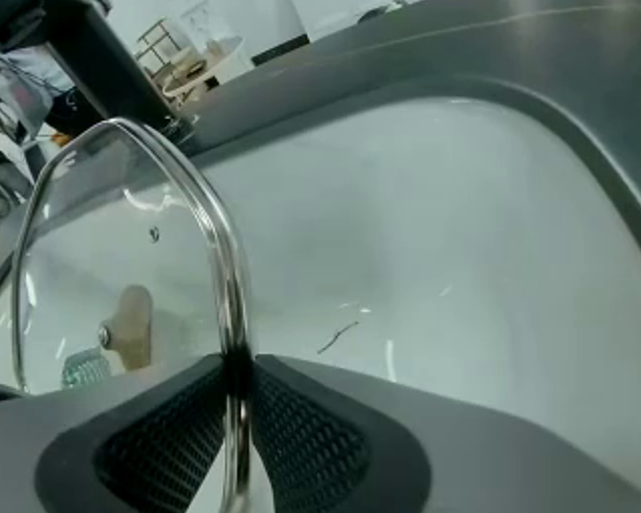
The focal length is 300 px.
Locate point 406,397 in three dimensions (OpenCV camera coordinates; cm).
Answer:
(2.4, 3.8, 8.2)

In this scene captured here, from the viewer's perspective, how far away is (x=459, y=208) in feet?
0.479

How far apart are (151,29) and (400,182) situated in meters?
2.688

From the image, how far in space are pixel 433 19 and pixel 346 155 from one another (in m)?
0.100

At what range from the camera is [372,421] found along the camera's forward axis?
0.234 ft

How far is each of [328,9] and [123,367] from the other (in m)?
2.092

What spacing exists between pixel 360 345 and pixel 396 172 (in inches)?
4.47

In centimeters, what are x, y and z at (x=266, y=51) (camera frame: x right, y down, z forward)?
(-37.0, -162.7, 204.3)

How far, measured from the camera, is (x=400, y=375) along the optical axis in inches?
7.45

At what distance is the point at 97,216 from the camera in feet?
0.596

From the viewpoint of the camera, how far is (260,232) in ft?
0.614

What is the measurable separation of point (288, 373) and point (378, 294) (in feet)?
0.364

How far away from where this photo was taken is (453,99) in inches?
4.65

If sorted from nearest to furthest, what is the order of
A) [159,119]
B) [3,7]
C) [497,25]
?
[3,7] < [497,25] < [159,119]

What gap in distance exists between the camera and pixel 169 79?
148.6 cm

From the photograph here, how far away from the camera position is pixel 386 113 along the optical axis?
0.441 feet

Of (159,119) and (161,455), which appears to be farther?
(159,119)

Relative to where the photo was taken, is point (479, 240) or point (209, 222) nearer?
point (209, 222)

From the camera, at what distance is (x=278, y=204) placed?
175 millimetres

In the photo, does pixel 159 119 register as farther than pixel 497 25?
Yes

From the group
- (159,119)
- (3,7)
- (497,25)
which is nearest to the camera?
(3,7)

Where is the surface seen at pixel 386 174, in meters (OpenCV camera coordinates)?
(0.035, -0.041, 0.153)

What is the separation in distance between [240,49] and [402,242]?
1.699 metres
